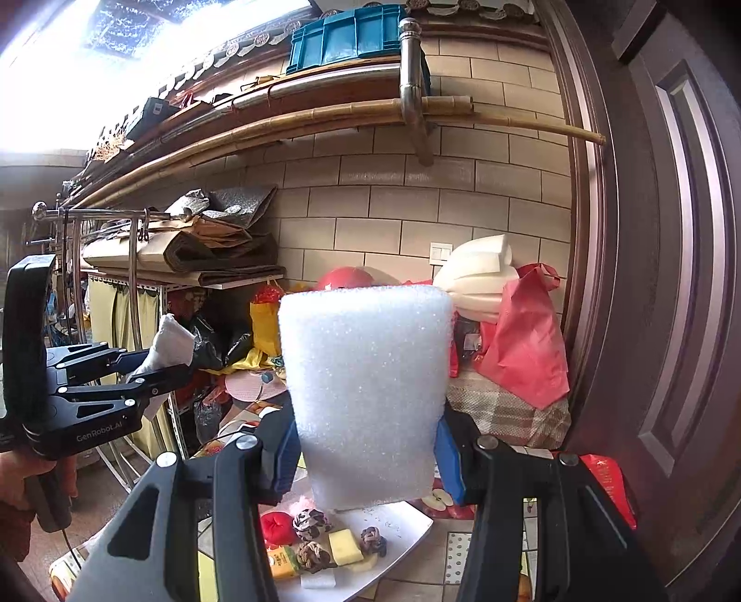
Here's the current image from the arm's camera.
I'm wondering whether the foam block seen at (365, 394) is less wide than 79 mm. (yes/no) yes
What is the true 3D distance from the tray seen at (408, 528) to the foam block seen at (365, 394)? 51.0 cm
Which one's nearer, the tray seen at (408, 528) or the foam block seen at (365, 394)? the foam block
